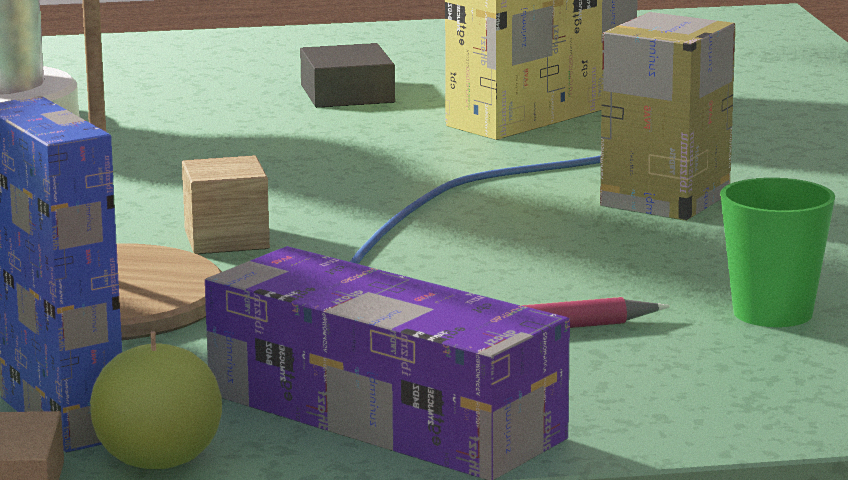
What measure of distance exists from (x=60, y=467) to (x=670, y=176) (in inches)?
22.17

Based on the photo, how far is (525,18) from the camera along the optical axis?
1.885m

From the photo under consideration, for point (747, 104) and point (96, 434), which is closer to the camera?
point (96, 434)

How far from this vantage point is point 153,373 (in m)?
1.279

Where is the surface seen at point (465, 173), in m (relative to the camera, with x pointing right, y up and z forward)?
(0.031, 0.049, 1.812)

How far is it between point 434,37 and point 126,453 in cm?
98.2

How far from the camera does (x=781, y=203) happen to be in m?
1.534

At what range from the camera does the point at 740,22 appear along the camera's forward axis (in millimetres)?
2252

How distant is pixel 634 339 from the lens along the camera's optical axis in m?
1.486

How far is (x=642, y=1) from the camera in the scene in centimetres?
612.9

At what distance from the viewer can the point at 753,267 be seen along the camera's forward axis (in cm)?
149.1

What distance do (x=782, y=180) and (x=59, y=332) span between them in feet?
1.585

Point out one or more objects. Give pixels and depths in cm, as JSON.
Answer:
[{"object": "box", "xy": [666, 114], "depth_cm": 168.6}]

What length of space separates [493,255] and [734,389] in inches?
10.77

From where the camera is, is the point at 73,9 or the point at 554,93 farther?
the point at 73,9

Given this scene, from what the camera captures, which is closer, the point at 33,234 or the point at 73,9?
the point at 33,234

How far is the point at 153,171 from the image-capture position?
1823mm

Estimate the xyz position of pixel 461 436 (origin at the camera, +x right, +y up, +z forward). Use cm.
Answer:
(2.0, -10.4, 129.4)
